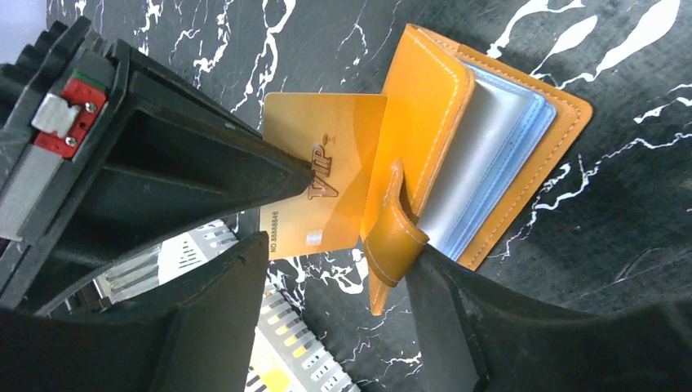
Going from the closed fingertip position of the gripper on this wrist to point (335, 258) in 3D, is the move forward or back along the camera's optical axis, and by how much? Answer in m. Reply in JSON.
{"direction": "forward", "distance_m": 0.082}

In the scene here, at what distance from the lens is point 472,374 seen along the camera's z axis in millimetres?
70

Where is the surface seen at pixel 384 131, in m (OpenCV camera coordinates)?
(0.020, -0.029, 0.153)

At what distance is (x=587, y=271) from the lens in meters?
0.141

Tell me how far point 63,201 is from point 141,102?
36 millimetres

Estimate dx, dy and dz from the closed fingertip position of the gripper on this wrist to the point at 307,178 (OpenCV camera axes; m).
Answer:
(-0.012, -0.027, 0.004)

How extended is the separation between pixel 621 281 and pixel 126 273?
0.402m

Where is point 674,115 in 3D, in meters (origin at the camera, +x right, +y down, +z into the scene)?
(0.109, -0.027, 0.114)

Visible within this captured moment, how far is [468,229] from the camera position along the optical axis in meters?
0.158

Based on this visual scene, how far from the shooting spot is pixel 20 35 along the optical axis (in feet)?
1.830

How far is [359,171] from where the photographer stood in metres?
0.166

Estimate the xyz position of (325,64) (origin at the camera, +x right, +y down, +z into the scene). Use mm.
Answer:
(-8, -76, 199)

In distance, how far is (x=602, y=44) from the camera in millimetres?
120

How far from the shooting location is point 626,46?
11.7cm

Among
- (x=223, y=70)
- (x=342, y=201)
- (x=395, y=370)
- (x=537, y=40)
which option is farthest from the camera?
(x=223, y=70)

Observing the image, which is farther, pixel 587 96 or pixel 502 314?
pixel 587 96

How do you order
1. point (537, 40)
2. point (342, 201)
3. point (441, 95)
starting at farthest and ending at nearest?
1. point (342, 201)
2. point (537, 40)
3. point (441, 95)

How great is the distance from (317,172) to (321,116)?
27 millimetres

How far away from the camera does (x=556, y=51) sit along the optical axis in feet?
0.424

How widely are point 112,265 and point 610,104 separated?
185mm

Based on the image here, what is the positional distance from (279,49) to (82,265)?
6.30 inches

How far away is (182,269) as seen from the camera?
335mm

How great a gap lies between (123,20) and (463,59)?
13.66 inches

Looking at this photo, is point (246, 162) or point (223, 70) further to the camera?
point (223, 70)

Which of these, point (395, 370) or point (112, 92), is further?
point (395, 370)

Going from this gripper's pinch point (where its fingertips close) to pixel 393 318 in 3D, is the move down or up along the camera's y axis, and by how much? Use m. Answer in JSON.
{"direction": "down", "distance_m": 0.054}

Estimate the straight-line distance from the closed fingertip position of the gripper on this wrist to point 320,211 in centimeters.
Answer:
2.7
